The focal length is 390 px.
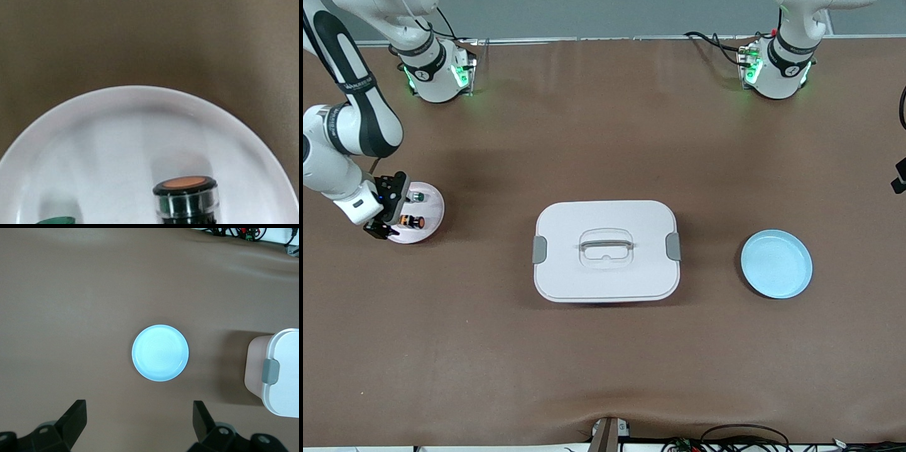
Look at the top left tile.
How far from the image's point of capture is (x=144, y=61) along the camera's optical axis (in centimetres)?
23.4

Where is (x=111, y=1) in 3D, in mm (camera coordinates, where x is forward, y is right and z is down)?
(236, -21, -64)

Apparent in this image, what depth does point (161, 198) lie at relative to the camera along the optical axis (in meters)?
0.204

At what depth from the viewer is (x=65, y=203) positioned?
244mm

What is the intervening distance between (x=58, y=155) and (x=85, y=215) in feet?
0.128

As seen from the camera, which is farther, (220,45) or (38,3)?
(38,3)

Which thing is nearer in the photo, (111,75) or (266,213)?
(266,213)

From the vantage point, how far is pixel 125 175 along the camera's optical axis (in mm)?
237

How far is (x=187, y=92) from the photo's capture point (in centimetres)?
22.9

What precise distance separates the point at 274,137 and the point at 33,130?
136 millimetres

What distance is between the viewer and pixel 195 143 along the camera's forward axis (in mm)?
225

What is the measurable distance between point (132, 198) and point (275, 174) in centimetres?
8.6

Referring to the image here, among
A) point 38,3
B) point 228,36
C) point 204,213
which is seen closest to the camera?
point 204,213

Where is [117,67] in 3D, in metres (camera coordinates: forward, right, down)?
(0.237, -0.018, -0.026)

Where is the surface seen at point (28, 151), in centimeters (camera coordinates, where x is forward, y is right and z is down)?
(23.7, -6.7, 2.2)

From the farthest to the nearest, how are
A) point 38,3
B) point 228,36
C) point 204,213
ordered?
point 38,3 > point 228,36 > point 204,213

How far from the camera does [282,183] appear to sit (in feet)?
0.670

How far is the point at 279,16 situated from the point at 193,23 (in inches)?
1.94

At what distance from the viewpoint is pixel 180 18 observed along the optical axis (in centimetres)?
22.7

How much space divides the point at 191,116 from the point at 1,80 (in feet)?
0.384

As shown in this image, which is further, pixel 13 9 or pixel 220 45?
pixel 13 9

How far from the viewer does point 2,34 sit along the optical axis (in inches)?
9.92

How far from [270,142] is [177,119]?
0.181ft
